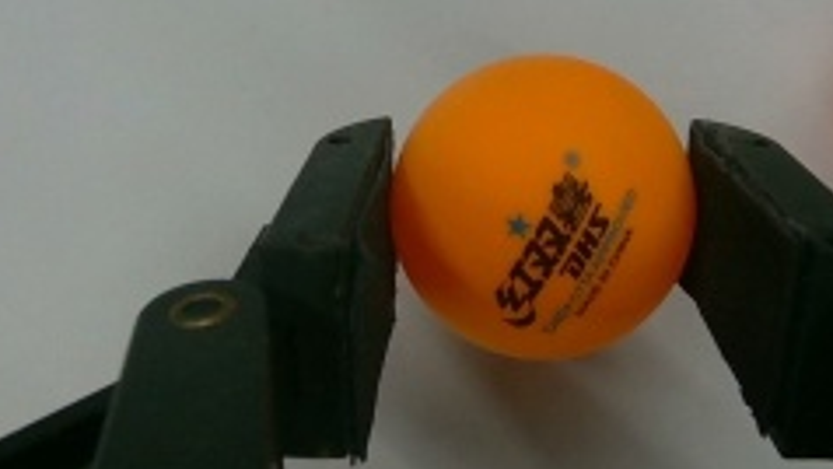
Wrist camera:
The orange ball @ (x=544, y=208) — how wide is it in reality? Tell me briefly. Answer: Close to 3.3 cm.
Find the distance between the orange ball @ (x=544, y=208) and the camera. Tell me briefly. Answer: Close to 7.2 cm.
